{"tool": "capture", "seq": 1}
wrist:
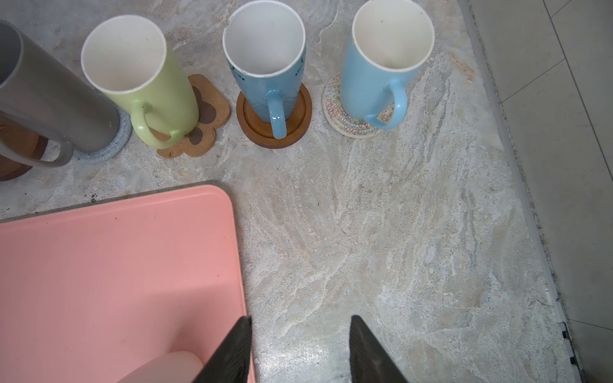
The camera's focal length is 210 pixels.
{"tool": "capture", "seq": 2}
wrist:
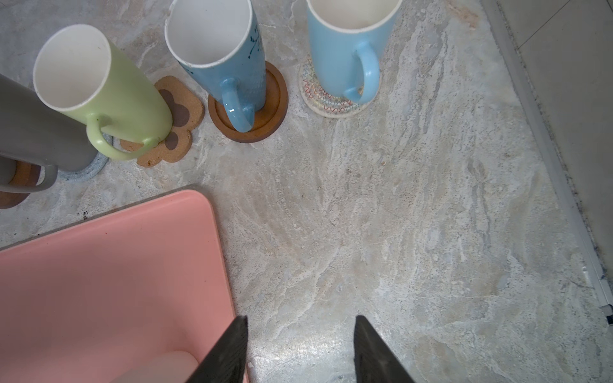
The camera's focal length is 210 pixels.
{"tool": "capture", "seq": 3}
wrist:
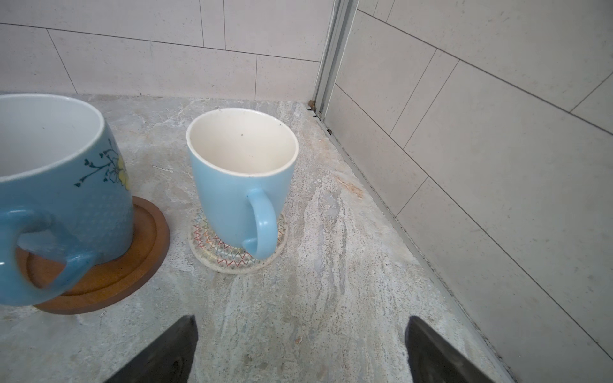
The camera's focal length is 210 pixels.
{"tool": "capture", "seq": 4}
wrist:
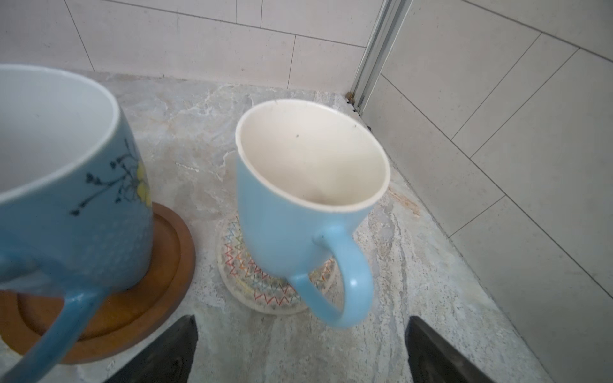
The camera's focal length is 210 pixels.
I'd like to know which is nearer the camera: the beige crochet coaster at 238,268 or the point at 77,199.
point at 77,199
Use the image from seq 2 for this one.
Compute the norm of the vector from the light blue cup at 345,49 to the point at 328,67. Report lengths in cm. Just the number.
3.3
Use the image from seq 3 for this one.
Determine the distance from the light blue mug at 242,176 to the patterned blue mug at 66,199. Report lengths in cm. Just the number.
9.8
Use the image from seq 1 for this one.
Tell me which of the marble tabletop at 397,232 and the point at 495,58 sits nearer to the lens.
marble tabletop at 397,232
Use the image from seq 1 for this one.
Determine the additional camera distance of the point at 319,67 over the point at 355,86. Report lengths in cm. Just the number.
8.7
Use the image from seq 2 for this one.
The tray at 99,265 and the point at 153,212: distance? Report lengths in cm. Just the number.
10.0
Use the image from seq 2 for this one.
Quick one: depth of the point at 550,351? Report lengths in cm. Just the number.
22.6
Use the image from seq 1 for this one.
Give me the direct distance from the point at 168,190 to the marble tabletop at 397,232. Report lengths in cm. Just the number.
32.1
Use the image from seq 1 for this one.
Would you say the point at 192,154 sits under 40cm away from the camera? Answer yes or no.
yes
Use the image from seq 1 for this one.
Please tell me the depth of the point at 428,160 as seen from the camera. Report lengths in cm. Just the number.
30.9
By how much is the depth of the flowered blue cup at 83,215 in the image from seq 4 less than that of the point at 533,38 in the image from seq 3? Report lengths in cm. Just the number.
12.3
